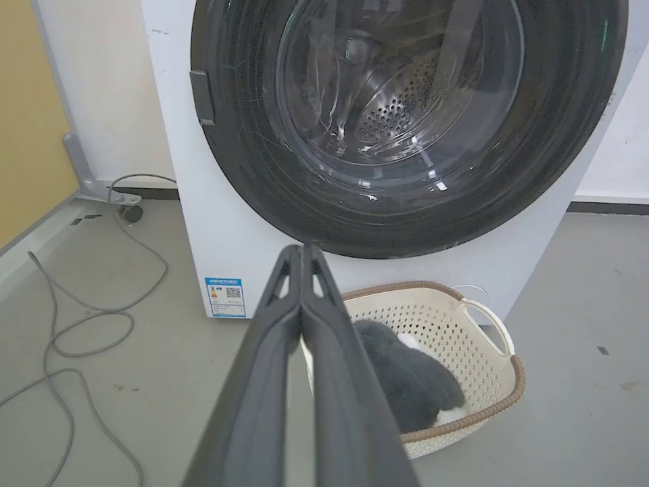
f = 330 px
The range from the camera to the spot at pixel (91,298) is 74.5 centimeters.
By my estimate, the spot at pixel (474,368) is 56.1 centimeters from the camera.
The camera is separated from the spot at pixel (81,71) by 86.4 centimeters.
The segment joining the spot at pixel (595,125) and the spot at pixel (57,222) has a length of 127.2 centimeters.
The spot at pixel (595,125) sits 40.3 centimeters from the camera.
Between the spot at pixel (564,358) and the spot at pixel (281,233), the nearer to the camera turns out to be the spot at pixel (281,233).
From the spot at pixel (81,71) to the spot at pixel (91,298) it is 64.2 centimeters.
The z-distance from the camera to the spot at pixel (57,222) is 95.2 centimeters.
